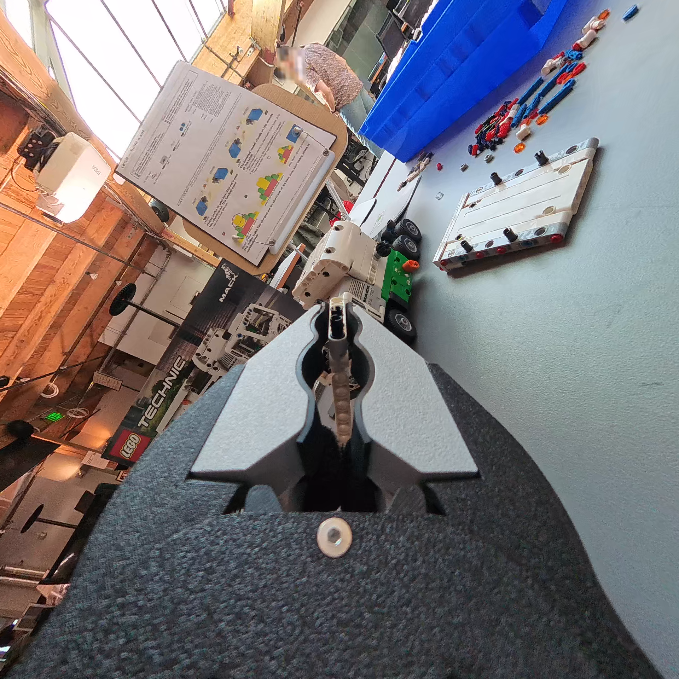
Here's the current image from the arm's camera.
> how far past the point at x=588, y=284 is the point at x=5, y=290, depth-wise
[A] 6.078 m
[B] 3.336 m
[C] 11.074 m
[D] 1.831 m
B
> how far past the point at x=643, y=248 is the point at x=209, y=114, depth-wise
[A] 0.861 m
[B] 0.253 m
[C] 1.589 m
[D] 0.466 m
D
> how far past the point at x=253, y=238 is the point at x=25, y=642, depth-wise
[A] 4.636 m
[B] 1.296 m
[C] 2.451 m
C
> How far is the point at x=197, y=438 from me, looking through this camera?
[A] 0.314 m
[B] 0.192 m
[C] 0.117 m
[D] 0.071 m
D
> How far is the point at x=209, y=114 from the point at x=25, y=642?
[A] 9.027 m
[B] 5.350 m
B
